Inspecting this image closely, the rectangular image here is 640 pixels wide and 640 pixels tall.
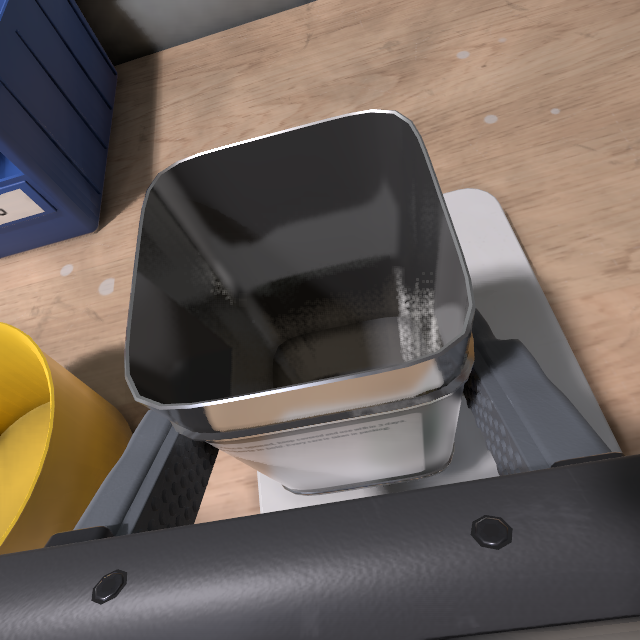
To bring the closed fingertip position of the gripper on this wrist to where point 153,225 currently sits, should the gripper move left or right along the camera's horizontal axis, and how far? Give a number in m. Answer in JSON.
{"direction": "left", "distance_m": 0.049}

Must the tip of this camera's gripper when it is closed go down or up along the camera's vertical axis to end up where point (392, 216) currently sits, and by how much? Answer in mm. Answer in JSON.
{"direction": "up", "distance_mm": 46}

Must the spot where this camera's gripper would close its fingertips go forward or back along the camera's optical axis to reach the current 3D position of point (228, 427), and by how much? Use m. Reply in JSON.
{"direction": "back", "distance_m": 0.054}

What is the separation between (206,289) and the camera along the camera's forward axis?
0.486 feet

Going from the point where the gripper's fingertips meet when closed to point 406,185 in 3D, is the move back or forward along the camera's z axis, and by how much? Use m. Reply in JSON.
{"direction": "back", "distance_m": 0.021}

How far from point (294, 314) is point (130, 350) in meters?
0.108

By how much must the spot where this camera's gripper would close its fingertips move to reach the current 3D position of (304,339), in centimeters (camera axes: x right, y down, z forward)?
(-1.2, -0.2, 6.2)

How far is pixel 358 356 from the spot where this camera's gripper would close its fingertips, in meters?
0.054

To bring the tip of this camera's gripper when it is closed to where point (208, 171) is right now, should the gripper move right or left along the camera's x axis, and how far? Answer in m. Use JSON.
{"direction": "left", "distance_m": 0.036}

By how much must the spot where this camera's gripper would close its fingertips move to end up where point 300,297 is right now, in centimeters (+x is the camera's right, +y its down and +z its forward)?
(-1.2, -2.1, 3.6)

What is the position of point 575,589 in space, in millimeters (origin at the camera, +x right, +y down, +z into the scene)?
(26, 28, 46)

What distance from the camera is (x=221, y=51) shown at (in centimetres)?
46.1

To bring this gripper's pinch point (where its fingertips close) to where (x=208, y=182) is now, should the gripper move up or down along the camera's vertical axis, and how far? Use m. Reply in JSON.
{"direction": "up", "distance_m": 0.052}

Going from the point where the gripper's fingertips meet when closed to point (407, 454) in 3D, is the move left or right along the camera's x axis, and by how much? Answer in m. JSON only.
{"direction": "right", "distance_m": 0.023}

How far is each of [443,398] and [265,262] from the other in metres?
0.089

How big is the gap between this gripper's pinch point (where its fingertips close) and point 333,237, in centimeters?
4.1

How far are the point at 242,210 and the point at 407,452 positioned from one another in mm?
91

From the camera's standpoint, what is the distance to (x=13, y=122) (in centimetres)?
29.4

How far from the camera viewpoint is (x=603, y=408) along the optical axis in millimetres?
226

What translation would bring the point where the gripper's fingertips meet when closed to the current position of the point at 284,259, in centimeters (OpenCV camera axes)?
(-1.7, -3.4, 1.3)
